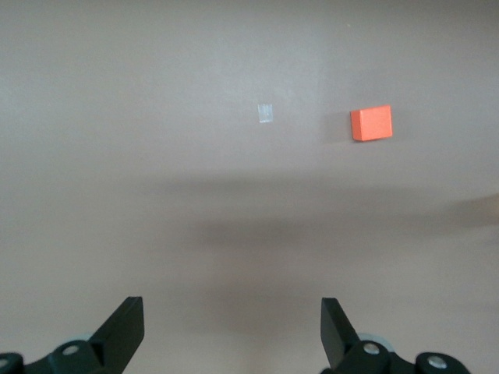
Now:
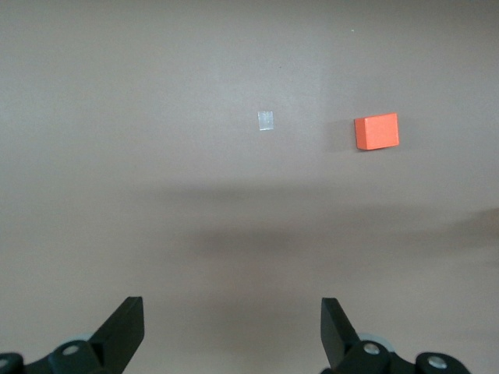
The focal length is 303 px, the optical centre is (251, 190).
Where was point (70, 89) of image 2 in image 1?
[78, 85]
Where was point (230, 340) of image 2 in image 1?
[233, 322]
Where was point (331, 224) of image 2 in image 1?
[328, 211]
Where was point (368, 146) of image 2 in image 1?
[363, 138]
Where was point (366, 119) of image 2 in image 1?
[361, 111]
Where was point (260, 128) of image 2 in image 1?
[260, 120]
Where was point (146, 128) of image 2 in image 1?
[152, 122]
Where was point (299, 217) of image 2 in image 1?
[297, 205]
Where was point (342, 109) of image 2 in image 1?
[339, 102]
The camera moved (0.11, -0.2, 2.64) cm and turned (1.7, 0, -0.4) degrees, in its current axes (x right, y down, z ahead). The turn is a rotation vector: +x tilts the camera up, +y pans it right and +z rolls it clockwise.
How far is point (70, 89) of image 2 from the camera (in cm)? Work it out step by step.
Match in image 1: (78, 85)
Lens distortion: small
Corrected for the turn = (78, 85) rotated by (-1.7, 0, 0.4) degrees = (80, 94)
Disparity in x = 80 − 70 = 10 px
Pixels from centre = 80 − 251 = -171 px
Depth = (focal length × move right − pixels from centre × move ahead) ÷ disparity = (303 × 0.11 − (-171) × 2.64) ÷ 10 = (33.33 − (-451.44)) ÷ 10 = 484.77 ÷ 10 = 48.5 cm
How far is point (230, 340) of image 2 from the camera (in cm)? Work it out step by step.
Match in image 1: (233, 322)
Lens distortion: small
Corrected for the turn = (233, 322) rotated by (-1.7, 0, 0.4) degrees = (232, 333)
Disparity in y = 333 − 340 = -7 px, too small to triangulate
Estimated depth ≈ 57.3 cm
